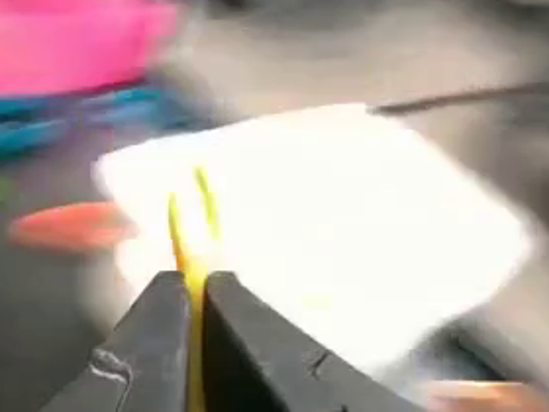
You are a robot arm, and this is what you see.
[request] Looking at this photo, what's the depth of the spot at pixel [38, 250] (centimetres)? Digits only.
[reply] 33.3
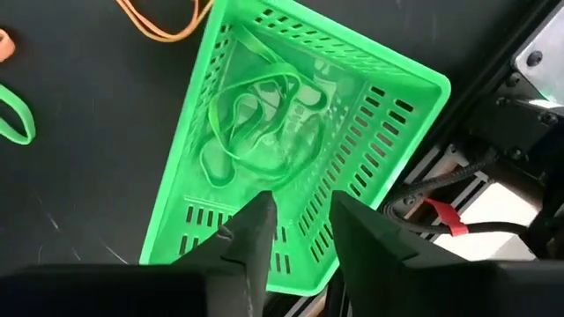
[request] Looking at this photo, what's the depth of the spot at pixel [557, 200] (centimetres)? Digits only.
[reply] 14.7
